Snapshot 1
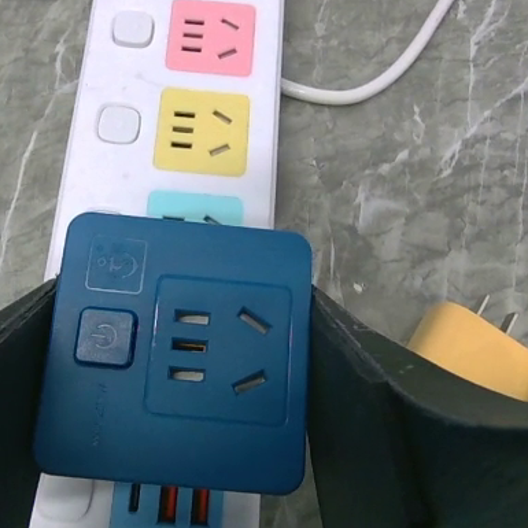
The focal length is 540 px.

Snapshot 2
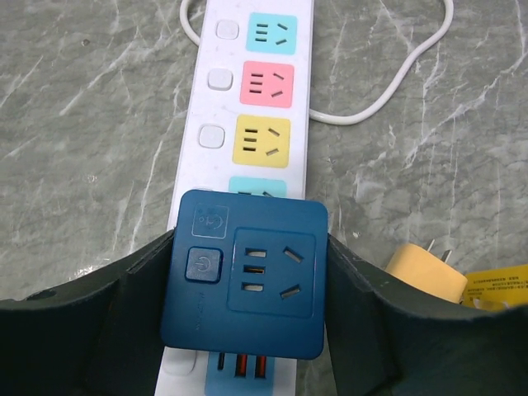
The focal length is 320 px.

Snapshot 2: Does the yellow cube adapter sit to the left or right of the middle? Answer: right
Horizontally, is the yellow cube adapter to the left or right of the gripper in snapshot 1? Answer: right
